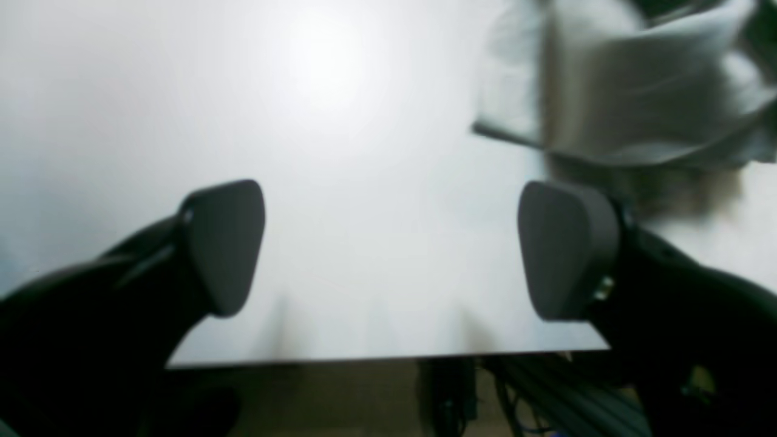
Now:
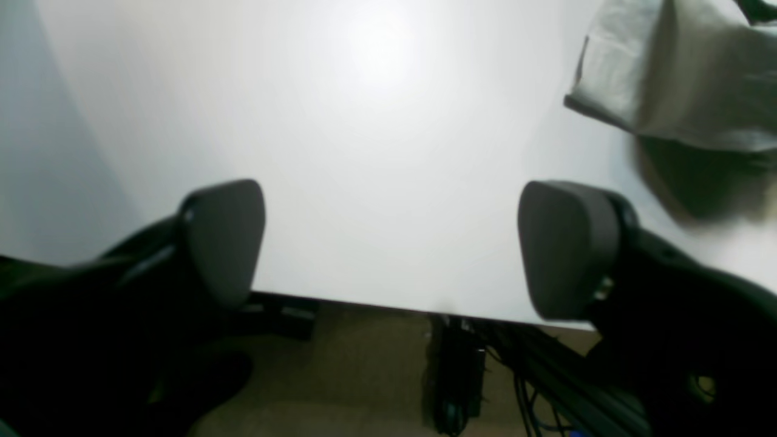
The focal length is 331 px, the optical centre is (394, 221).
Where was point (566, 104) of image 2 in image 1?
[473, 131]
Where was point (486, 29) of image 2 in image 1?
[380, 67]
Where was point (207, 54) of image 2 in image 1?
[92, 130]
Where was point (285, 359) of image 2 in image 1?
[274, 390]
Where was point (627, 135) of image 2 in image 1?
[538, 152]
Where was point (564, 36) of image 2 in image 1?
[460, 64]
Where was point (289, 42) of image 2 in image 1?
[177, 107]
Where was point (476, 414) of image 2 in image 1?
[473, 416]
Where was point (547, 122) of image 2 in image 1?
[455, 152]
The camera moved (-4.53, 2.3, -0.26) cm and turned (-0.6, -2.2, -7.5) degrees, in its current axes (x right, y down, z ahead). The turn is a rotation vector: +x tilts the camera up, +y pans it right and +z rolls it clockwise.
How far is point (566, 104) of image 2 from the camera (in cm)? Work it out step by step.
In image 1: (473, 131)
Lens distortion: small
With the camera's turn undone = (473, 131) rotated by (0.6, 2.2, 7.5) degrees = (498, 138)
Shift in x = 498 - 566 = -68 px
Pixels from centre = 498 - 394 = 104 px
Depth = (focal length * move right - pixels from centre * move ahead) / shift = (331 * (-4.53) - 104 * (-0.26)) / (-68) = (-1499.43 - (-27.04)) / (-68) = -1472.39 / (-68) = 21.7 cm
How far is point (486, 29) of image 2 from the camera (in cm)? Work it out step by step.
In image 1: (380, 67)
Lens distortion: small
With the camera's turn undone = (380, 67) rotated by (0.6, 2.2, 7.5) degrees = (413, 63)
Shift in x = 413 - 486 = -73 px
Pixels from centre = 413 - 394 = 19 px
Depth = (focal length * move right - pixels from centre * move ahead) / shift = (331 * (-4.53) - 19 * (-0.26)) / (-73) = (-1499.43 - (-4.94)) / (-73) = -1494.49 / (-73) = 20.5 cm
